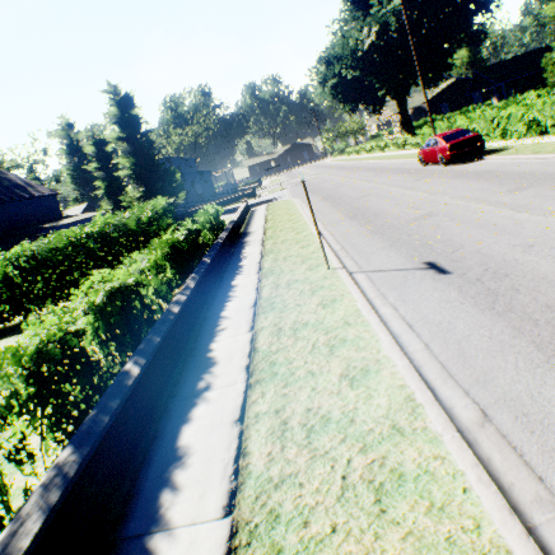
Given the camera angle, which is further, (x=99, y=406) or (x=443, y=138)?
(x=443, y=138)

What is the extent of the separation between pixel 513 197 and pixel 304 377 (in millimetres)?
9219

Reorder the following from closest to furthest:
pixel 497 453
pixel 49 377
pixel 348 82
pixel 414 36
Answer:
pixel 497 453 → pixel 49 377 → pixel 414 36 → pixel 348 82

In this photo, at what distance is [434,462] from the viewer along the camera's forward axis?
149 inches

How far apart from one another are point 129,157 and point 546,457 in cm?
4372

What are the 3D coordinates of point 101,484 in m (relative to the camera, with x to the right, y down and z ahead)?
(-1.80, 2.06, 4.21)

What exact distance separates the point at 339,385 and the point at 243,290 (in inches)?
214

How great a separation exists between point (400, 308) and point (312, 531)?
169 inches

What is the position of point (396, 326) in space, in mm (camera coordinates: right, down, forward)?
(1772, 699, 6524)

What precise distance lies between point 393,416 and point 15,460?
384cm

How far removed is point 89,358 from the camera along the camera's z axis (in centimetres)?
571

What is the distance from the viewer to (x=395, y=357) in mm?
5491

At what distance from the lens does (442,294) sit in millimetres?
7119

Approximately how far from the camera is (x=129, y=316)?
705cm

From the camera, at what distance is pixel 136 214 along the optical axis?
1454 cm

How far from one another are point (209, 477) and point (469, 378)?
3.00 meters

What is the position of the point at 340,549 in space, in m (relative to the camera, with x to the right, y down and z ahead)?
(0.43, 1.94, 3.26)

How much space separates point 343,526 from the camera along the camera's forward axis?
3.43 m

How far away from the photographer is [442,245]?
9.55m

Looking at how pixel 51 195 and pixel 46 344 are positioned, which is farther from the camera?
pixel 51 195

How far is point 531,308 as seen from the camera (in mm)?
5916

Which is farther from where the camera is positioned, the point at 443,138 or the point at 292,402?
the point at 443,138

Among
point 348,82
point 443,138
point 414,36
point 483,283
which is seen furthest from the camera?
point 348,82
